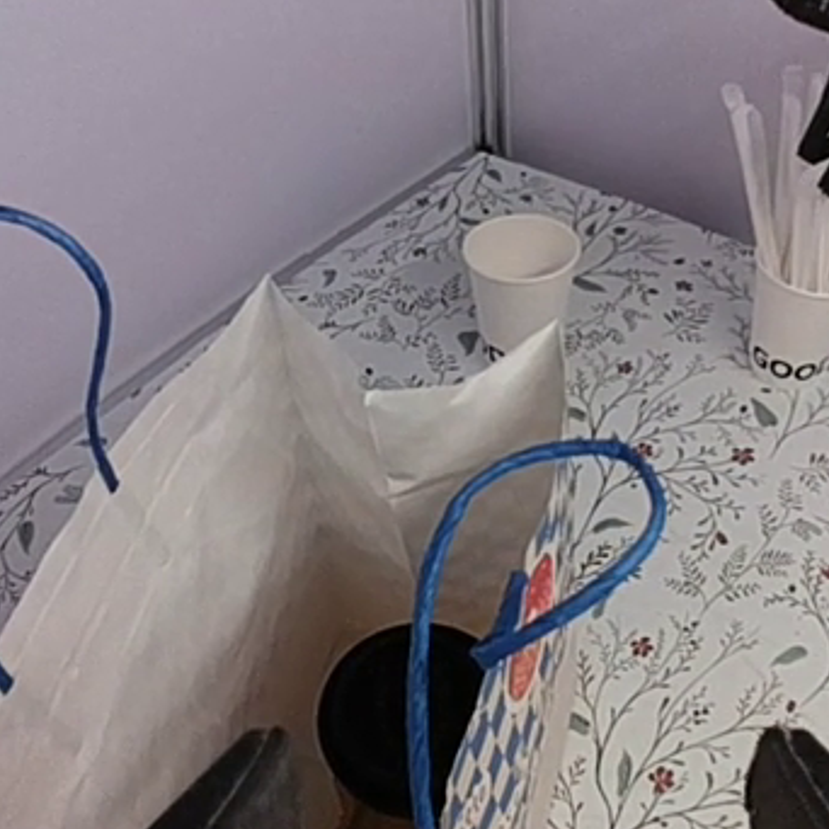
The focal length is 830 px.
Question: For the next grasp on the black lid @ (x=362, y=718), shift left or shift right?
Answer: Left!

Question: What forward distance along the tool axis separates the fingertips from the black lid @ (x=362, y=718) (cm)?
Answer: 16.3 cm.

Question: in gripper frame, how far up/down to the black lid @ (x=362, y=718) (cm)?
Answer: Down 19.1 cm.

